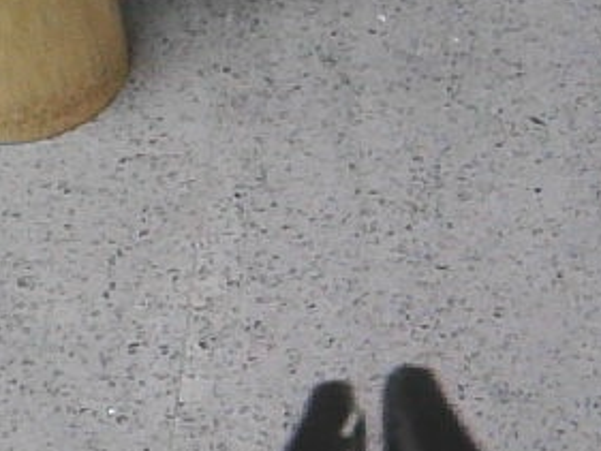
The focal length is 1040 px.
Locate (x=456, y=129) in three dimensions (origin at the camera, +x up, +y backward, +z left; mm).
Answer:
(36, -385, -58)

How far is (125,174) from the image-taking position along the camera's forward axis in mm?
380

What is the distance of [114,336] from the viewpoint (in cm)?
34.0

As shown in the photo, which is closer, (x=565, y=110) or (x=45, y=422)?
(x=45, y=422)

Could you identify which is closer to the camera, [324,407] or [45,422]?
[324,407]

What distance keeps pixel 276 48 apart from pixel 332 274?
4.36 inches

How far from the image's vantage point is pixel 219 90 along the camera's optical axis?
40.3 centimetres

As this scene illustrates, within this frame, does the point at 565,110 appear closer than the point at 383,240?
No

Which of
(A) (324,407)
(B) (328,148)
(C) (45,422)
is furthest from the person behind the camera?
(B) (328,148)

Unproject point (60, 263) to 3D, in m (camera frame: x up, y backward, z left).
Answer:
(-0.013, -0.358, 0.079)

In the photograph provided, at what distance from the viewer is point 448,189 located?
36.9 centimetres

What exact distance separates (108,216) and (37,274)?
3.0 cm

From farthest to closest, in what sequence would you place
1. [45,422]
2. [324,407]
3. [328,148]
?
[328,148] > [45,422] > [324,407]

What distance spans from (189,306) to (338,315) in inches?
1.92

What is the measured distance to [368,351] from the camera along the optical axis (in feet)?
1.09

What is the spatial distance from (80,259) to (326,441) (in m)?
0.27

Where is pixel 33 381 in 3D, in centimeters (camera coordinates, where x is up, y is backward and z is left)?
(-4.7, -33.2, 8.1)

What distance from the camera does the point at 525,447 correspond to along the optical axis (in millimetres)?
310

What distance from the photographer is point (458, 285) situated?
1.130ft

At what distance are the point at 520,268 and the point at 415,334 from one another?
1.73 inches

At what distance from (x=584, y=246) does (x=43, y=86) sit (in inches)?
7.67

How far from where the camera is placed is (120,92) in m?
0.40

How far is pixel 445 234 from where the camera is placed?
35.7 centimetres
